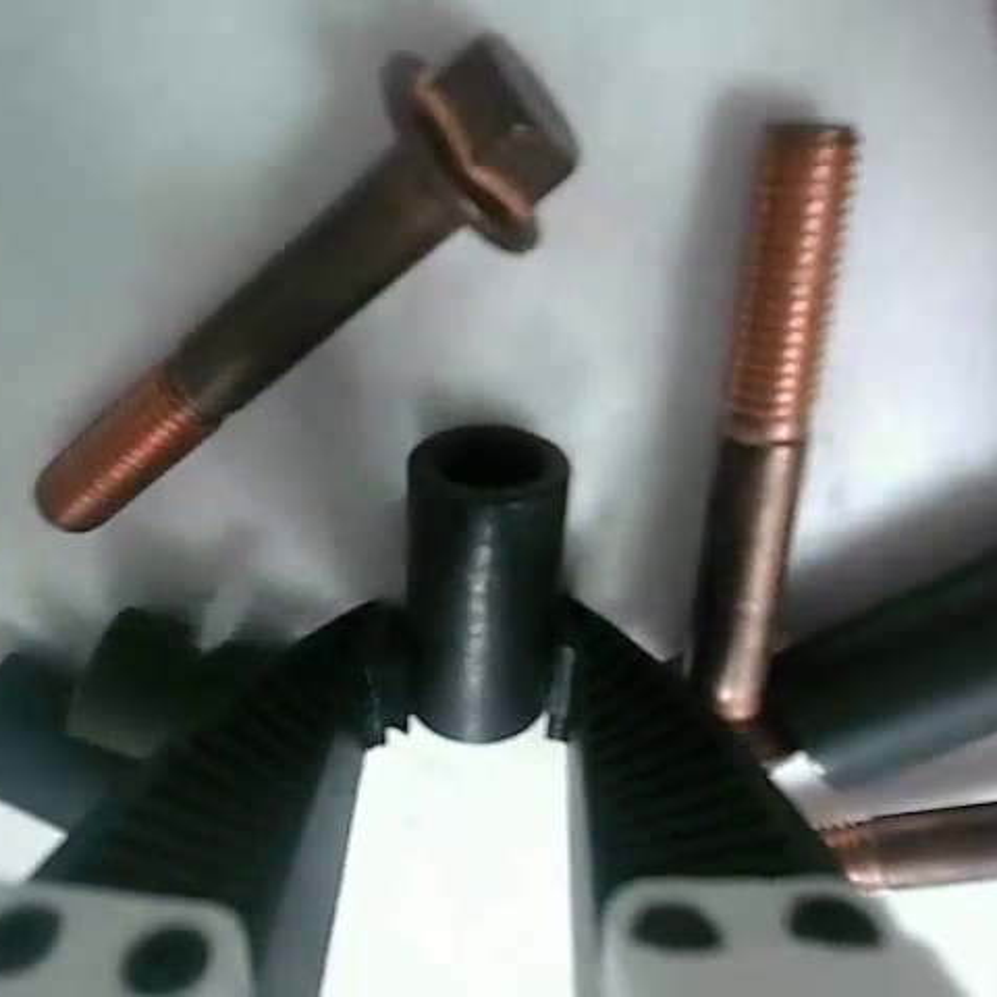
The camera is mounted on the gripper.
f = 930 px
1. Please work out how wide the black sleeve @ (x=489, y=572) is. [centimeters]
Close to 1.8 centimeters.
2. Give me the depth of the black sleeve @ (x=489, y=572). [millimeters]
Maybe 106 millimeters.
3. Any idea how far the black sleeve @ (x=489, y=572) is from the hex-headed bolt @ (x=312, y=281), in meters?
roughly 0.037 meters
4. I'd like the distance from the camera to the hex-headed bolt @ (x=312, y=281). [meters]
Maybe 0.099 meters.
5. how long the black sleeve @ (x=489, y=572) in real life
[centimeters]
Maybe 4.1 centimeters.
